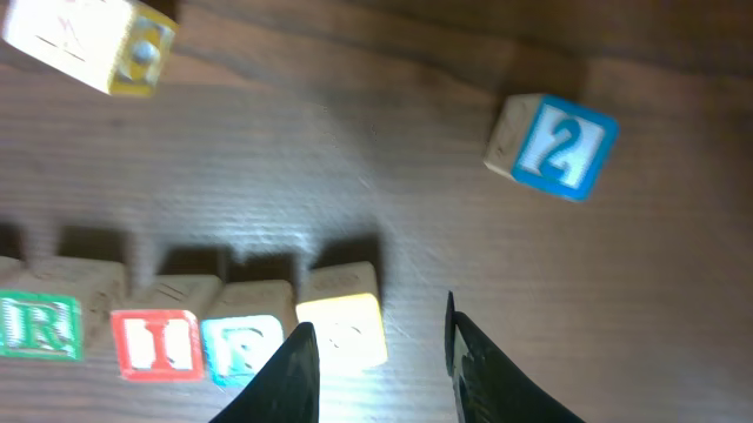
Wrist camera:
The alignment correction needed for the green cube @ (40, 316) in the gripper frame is 12.0 cm to the left and 2.1 cm down.
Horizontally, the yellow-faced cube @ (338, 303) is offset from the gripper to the left.
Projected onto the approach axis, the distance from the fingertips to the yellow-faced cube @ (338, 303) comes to 4.2 cm.
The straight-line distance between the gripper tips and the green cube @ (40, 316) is 12.7 cm.
